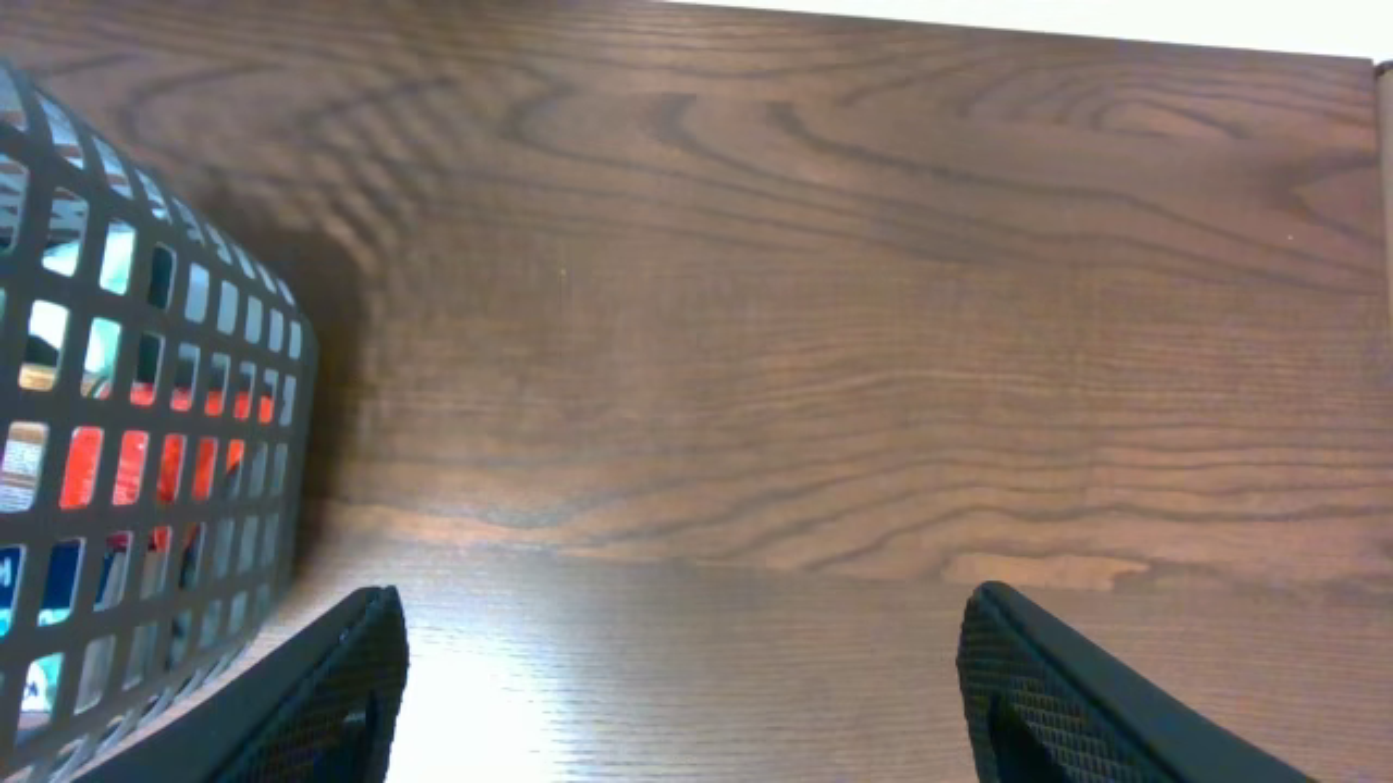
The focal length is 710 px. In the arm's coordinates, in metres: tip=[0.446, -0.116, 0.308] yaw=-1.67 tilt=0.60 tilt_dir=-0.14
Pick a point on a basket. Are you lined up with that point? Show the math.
Basket: pixel (157, 338)
Where the gripper would land if lowered vertically: (674, 540)
Error right in the picture ≈ -0.192 m
Error up in the picture ≈ 0.077 m
Picture right, in the arm's axes = (cos(yaw), sin(yaw)) = (cos(-1.67), sin(-1.67)) = (-0.099, -0.995)
Picture up, in the arm's axes = (-sin(yaw), cos(yaw)) = (0.995, -0.099)
Move = error right × picture right + error up × picture up = -0.192 × (-0.099, -0.995) + 0.077 × (0.995, -0.099) = (0.096, 0.183) m
Goal = tip + move = (0.446, -0.116) + (0.096, 0.183) = (0.542, 0.067) m
Distance to move = √(0.096² + 0.183²) = 0.207 m
Lined up (within 0.02 m)? 0.207 ≥ 0.02, so no
